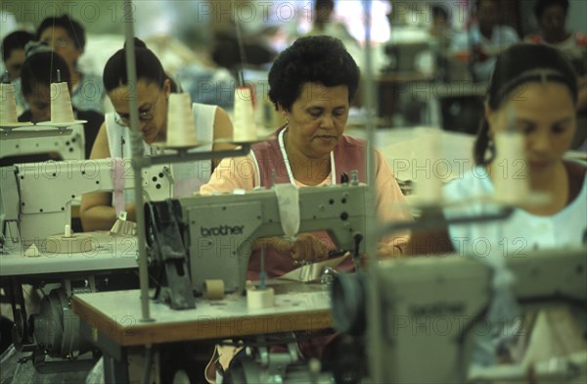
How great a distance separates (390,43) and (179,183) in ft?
44.3

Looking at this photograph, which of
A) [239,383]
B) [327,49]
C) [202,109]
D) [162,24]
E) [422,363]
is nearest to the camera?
[422,363]

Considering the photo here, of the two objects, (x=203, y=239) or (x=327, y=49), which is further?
(x=327, y=49)

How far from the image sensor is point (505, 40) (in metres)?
14.7

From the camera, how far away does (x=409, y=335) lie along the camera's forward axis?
381 cm

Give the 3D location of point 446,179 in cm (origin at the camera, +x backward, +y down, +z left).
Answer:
(-771, -5, -64)

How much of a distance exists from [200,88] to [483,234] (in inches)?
500

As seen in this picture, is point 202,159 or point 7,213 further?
point 7,213

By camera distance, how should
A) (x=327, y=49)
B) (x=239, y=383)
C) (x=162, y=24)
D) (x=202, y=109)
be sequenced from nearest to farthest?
(x=239, y=383) < (x=327, y=49) < (x=202, y=109) < (x=162, y=24)

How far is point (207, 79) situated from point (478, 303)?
15.3 m

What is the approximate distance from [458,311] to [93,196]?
3987 mm

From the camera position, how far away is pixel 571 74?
14.6 ft

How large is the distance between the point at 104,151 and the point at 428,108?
1049 cm

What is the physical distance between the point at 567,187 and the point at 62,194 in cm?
260

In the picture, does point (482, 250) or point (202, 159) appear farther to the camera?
point (202, 159)

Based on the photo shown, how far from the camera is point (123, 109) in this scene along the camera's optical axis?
23.5 feet

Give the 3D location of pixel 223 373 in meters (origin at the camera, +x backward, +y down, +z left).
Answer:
(-5.12, 0.51, 0.20)

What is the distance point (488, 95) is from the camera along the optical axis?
4.60 m

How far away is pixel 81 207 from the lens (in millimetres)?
7576

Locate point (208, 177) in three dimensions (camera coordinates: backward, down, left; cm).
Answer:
(-730, -6, 34)

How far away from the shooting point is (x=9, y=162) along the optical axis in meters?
7.68

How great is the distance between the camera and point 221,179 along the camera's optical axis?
230 inches

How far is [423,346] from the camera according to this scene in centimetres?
383
